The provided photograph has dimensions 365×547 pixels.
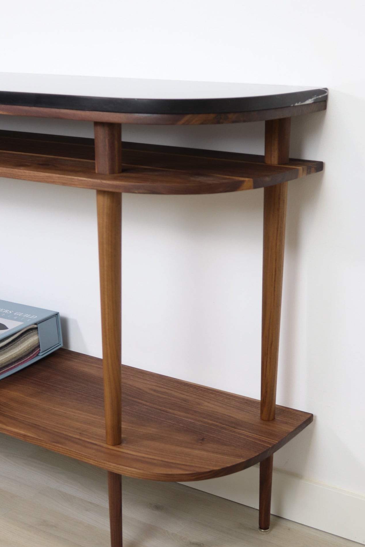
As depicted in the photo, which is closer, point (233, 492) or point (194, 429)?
point (194, 429)

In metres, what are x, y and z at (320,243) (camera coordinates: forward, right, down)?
(1.07, 0.23, -0.05)

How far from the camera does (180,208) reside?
119cm

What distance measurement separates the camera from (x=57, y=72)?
127cm

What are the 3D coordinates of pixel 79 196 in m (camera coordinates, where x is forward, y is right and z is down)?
(1.29, -0.21, -0.16)

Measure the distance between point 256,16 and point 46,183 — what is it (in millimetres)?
564

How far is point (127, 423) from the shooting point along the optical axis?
3.52 feet

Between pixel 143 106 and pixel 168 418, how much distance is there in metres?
0.57

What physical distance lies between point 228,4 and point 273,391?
2.15 ft

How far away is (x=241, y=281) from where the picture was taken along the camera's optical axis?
1157 millimetres

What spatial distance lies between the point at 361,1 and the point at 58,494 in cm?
105

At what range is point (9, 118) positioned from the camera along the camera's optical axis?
54.3 inches

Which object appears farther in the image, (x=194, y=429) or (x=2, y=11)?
(x=2, y=11)

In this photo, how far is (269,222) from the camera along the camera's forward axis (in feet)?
3.31

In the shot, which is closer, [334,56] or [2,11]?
[334,56]

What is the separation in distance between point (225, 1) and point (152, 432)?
2.37ft

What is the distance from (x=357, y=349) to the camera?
107 cm

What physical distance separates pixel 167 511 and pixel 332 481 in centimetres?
32

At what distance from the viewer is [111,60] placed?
3.93 ft

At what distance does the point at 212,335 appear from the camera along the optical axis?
3.99 feet

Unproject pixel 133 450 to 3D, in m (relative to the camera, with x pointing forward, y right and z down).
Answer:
(0.99, -0.08, 0.28)
